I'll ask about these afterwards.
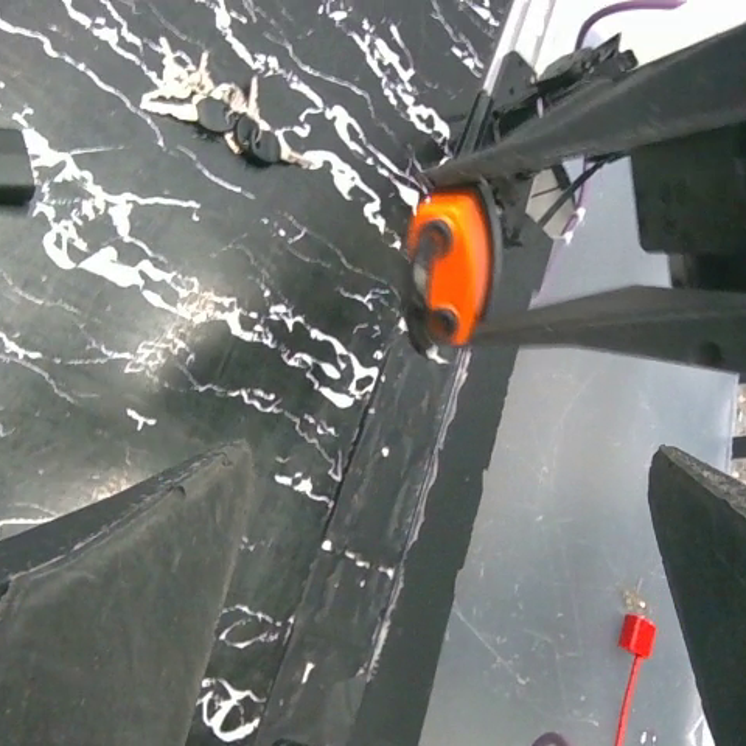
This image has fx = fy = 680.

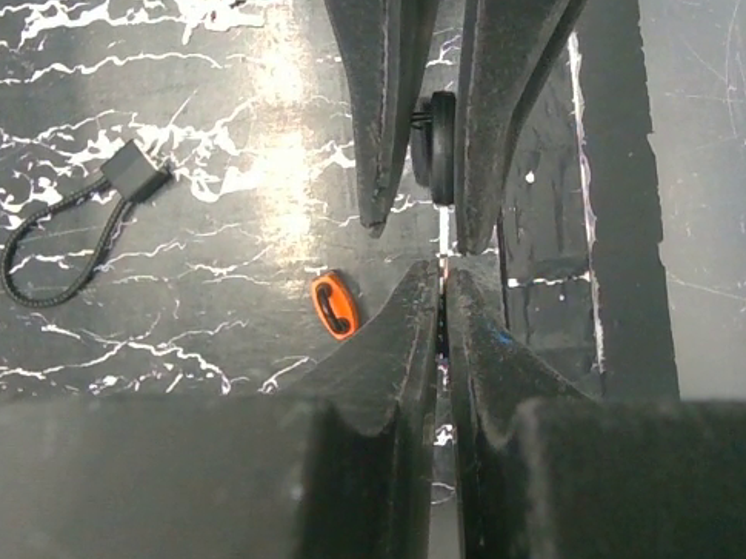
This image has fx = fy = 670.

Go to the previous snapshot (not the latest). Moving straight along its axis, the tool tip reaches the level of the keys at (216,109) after 0.314 metres.
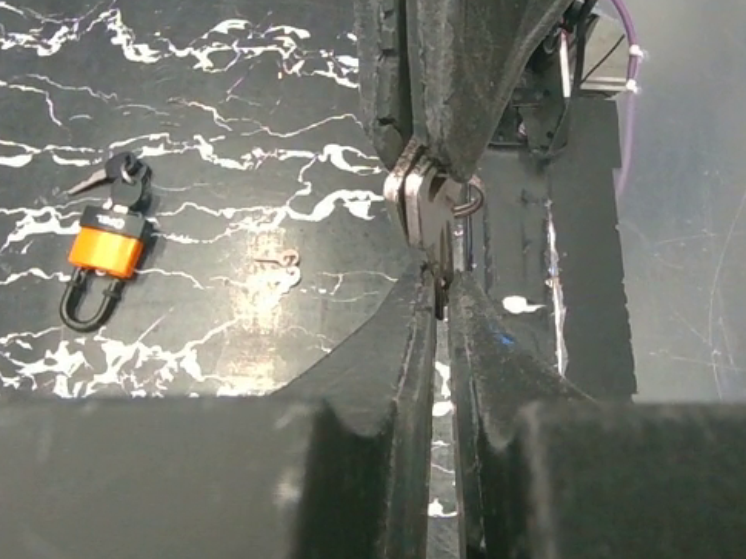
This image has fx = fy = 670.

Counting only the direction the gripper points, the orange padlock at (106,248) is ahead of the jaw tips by 0.185 metres.
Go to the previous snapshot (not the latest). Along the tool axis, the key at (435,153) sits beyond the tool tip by 0.010 metres.
